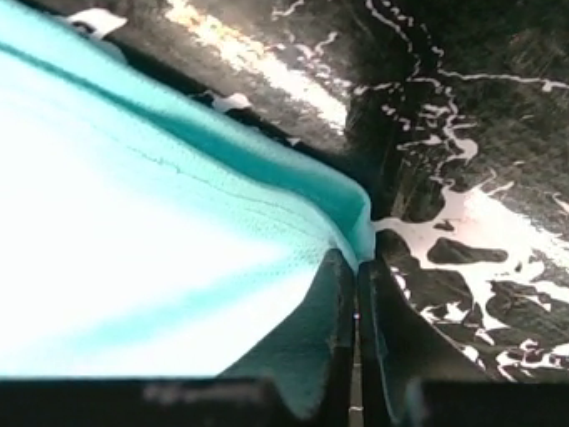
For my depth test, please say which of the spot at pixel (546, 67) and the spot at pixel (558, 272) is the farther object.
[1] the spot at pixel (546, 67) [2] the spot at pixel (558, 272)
2
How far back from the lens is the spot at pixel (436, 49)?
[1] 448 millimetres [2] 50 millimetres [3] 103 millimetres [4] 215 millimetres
3
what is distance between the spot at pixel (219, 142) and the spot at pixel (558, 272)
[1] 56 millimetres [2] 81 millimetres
2
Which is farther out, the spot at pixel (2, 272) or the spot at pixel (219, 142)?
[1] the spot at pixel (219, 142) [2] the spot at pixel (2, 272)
2
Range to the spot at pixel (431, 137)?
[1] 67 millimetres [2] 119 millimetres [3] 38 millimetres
2
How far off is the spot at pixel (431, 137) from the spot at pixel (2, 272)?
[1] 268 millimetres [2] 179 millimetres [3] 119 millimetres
3
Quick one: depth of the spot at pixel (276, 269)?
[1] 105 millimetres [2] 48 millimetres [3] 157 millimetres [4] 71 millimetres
3
